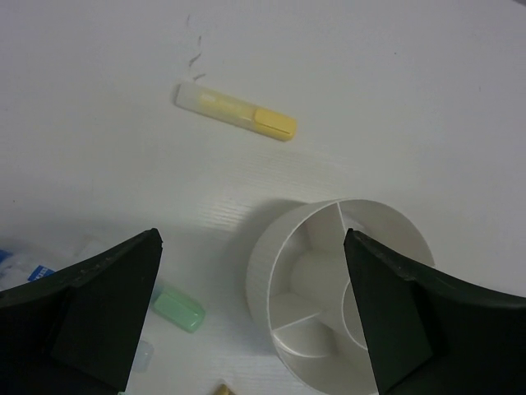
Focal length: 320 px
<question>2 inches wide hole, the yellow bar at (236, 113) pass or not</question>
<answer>yes</answer>
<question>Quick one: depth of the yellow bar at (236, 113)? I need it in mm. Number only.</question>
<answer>309</answer>
